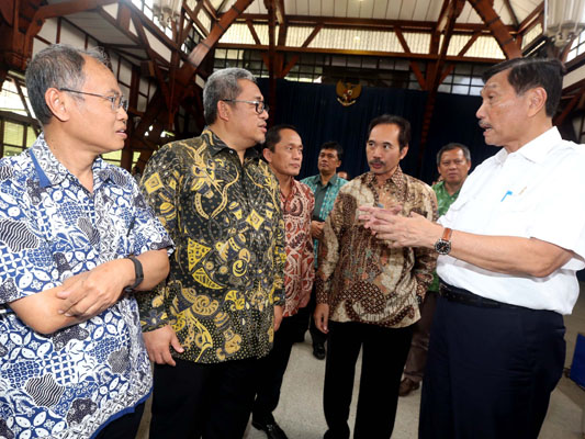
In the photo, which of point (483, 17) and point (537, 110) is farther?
point (483, 17)

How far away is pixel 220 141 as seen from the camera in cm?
144

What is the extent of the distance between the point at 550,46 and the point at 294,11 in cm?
716

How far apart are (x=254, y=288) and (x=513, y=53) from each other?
8.68 metres

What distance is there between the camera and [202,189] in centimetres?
130

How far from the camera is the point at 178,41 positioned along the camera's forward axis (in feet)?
31.8

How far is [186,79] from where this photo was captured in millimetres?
9230

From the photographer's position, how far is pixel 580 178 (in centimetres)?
110

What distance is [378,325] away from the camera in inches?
71.9

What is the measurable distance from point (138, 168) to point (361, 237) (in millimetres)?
8494

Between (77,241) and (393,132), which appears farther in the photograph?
(393,132)

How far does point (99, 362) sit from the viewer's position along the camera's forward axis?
0.89 metres

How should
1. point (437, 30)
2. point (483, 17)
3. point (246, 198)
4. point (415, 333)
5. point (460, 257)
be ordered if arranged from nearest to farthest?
point (460, 257)
point (246, 198)
point (415, 333)
point (483, 17)
point (437, 30)

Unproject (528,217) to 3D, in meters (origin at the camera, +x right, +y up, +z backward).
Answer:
(0.73, 0.01, -1.16)

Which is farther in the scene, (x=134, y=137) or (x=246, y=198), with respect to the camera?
(x=134, y=137)

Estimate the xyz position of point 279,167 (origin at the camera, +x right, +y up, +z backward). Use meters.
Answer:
(-0.08, 0.32, -2.30)

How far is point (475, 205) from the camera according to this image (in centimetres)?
133

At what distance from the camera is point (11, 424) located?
817 millimetres

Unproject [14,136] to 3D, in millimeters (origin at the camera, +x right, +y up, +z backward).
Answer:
(-4680, 1397, -6152)

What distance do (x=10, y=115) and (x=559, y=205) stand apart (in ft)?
24.4

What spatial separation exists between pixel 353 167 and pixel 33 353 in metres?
12.2

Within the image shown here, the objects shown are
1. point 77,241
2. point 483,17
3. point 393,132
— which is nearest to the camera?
point 77,241

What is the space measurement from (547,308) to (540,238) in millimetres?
261
